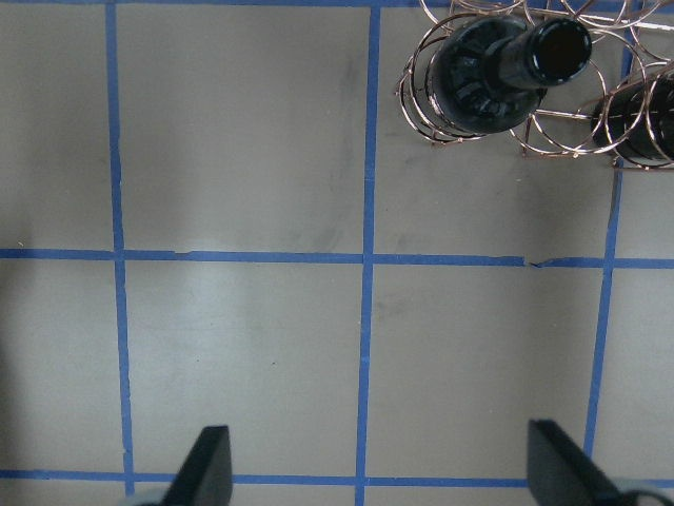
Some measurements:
- Along the gripper's pointing direction, would the wine at column 492, row 71 lie beyond a 60 millimetres advance?
- Yes.
- Quick one: lateral offset from the jaws to the wine at column 492, row 71 (mm)? Roughly is fine. Say it as you would aloud.
- Seventy millimetres to the right.
- Report the wine at column 492, row 71's offset above or below the gripper's aim line in the gripper frame. [mm] Roughly is fine. Say it as you would aloud.
- One hundred forty-seven millimetres up.
